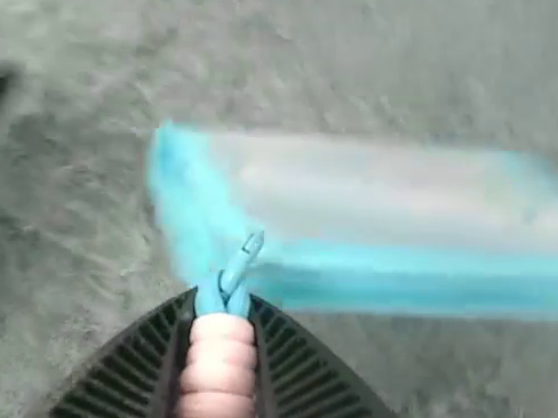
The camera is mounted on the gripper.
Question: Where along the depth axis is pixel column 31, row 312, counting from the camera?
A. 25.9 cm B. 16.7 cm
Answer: A

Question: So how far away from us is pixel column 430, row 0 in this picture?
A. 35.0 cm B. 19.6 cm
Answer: A

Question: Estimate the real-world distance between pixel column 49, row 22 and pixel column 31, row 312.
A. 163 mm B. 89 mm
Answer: A

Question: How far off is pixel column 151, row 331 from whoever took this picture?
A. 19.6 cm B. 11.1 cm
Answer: B

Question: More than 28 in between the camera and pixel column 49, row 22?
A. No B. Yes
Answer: A

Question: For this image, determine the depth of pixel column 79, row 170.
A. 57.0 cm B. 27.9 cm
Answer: B

